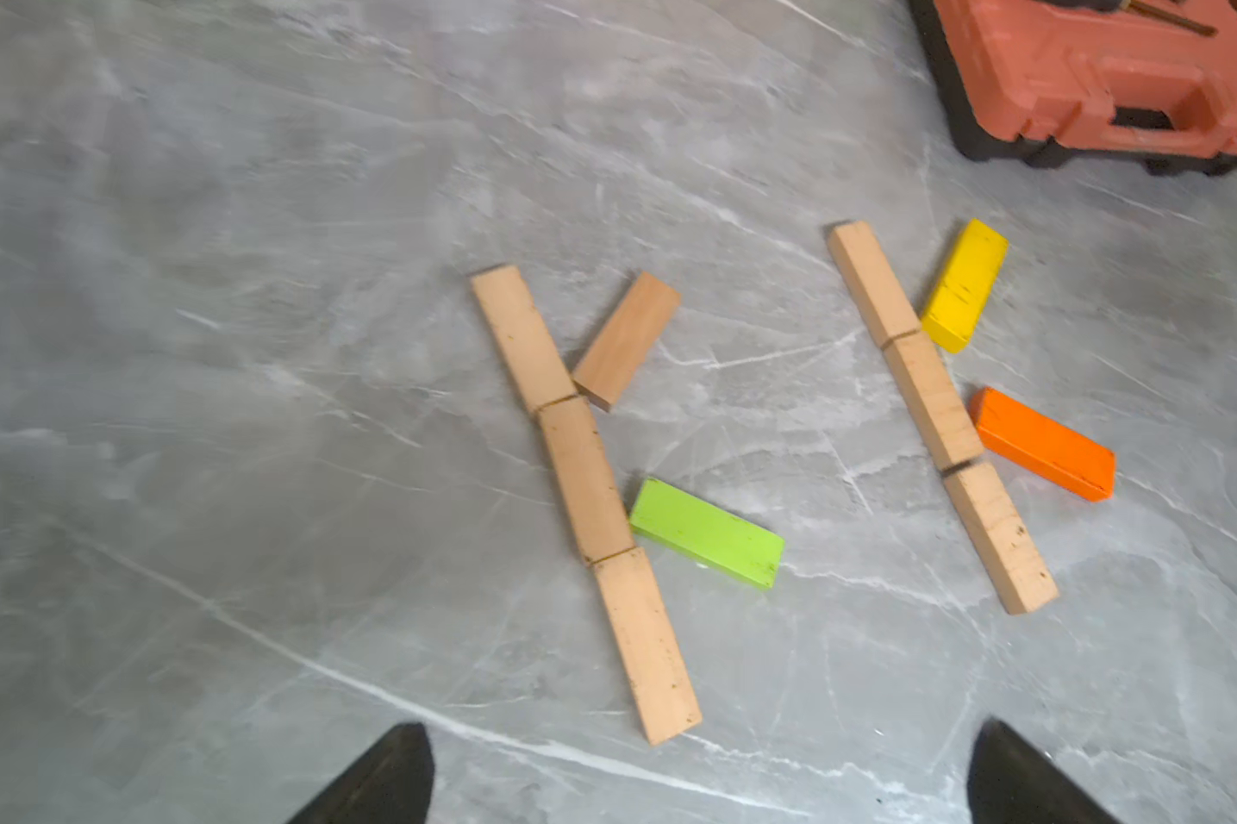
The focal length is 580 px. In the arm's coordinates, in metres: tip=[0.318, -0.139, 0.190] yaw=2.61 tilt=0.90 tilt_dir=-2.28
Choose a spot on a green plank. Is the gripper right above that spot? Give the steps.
Green plank: pixel (706, 532)
Where the gripper would land: (608, 723)
Offset right in the image ≈ 0.041 m
Offset up in the image ≈ 0.078 m
Image right, in the arm's axes = (cos(yaw), sin(yaw)) = (cos(2.61), sin(2.61)) = (-0.862, 0.507)
Image up, in the arm's axes = (-sin(yaw), cos(yaw)) = (-0.507, -0.862)
Move = offset right × image right + offset up × image up = 0.041 × (-0.862, 0.507) + 0.078 × (-0.507, -0.862) = (-0.075, -0.046) m
Goal = tip + move = (0.318, -0.139) + (-0.075, -0.046) = (0.243, -0.185) m
Length of the move = √((-0.075)² + (-0.046)²) = 0.088 m
Lined up (within 0.02 m)? 0.088 ≥ 0.02, so no
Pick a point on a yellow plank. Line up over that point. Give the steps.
Yellow plank: pixel (965, 283)
Where the gripper would land: (608, 723)
Offset right in the image ≈ 0.212 m
Offset up in the image ≈ 0.236 m
Image right, in the arm's axes = (cos(yaw), sin(yaw)) = (cos(2.61), sin(2.61)) = (-0.862, 0.507)
Image up, in the arm's axes = (-sin(yaw), cos(yaw)) = (-0.507, -0.862)
Move = offset right × image right + offset up × image up = 0.212 × (-0.862, 0.507) + 0.236 × (-0.507, -0.862) = (-0.302, -0.096) m
Goal = tip + move = (0.318, -0.139) + (-0.302, -0.096) = (0.016, -0.235) m
Length of the move = √((-0.302)² + (-0.096)²) = 0.317 m
Already lined up (within 0.02 m)? 0.317 ≥ 0.02, so no
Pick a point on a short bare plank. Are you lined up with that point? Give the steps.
Short bare plank: pixel (626, 340)
Where the gripper would land: (608, 723)
Offset right in the image ≈ -0.002 m
Offset up in the image ≈ 0.171 m
Image right, in the arm's axes = (cos(yaw), sin(yaw)) = (cos(2.61), sin(2.61)) = (-0.862, 0.507)
Image up, in the arm's axes = (-sin(yaw), cos(yaw)) = (-0.507, -0.862)
Move = offset right × image right + offset up × image up = -0.002 × (-0.862, 0.507) + 0.171 × (-0.507, -0.862) = (-0.085, -0.148) m
Goal = tip + move = (0.318, -0.139) + (-0.085, -0.148) = (0.233, -0.287) m
Length of the move = √((-0.085)² + (-0.148)²) = 0.171 m
Lined up (within 0.02 m)? 0.171 ≥ 0.02, so no
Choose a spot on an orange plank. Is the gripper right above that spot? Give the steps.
Orange plank: pixel (1046, 444)
Where the gripper would land: (608, 723)
Offset right in the image ≈ 0.248 m
Offset up in the image ≈ 0.137 m
Image right, in the arm's axes = (cos(yaw), sin(yaw)) = (cos(2.61), sin(2.61)) = (-0.862, 0.507)
Image up, in the arm's axes = (-sin(yaw), cos(yaw)) = (-0.507, -0.862)
Move = offset right × image right + offset up × image up = 0.248 × (-0.862, 0.507) + 0.137 × (-0.507, -0.862) = (-0.283, 0.008) m
Goal = tip + move = (0.318, -0.139) + (-0.283, 0.008) = (0.035, -0.131) m
Length of the move = √((-0.283)² + 0.008²) = 0.283 m
Lined up (within 0.02 m)? 0.283 ≥ 0.02, so no
